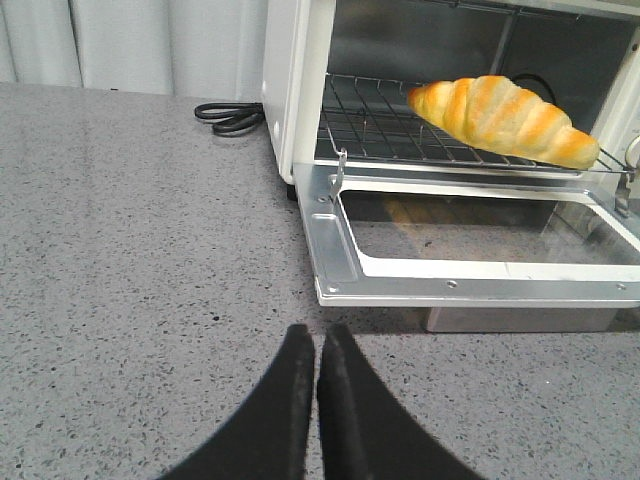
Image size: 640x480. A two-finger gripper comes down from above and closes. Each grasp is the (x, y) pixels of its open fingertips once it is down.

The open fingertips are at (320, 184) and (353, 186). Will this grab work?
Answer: Yes

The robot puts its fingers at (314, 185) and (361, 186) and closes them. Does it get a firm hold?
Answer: Yes

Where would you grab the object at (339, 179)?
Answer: [[320, 185], [353, 183]]

